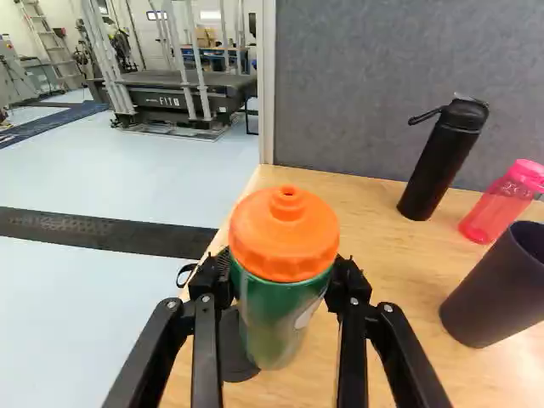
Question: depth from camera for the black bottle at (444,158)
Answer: 38.2 centimeters.

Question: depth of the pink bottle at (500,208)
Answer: 37.8 centimeters.

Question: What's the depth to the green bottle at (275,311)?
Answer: 12.2 centimeters.

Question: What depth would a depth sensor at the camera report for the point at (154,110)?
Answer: 260.7 centimeters.

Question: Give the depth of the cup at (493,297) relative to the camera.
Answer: 22.1 centimeters.

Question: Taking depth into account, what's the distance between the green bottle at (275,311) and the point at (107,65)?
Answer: 323.7 centimeters.

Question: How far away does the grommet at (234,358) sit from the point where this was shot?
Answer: 24.8 centimeters.

